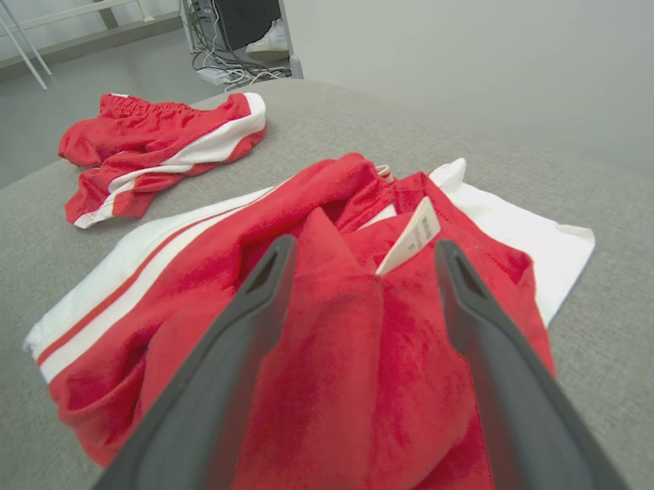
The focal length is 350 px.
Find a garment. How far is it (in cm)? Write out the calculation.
Pixel: (149, 145)
Edges: (73, 163), (257, 143)
Size in pixels = √((257 - 73)² + (163 - 143)²) = 185 px
True size ≈ 17.4 cm
Depth = focal length × true size / size in pixels = 350 × 17.4 / 185 = 32.9 cm
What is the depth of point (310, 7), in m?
0.827
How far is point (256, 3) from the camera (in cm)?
179.2
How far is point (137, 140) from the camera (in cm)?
30.5
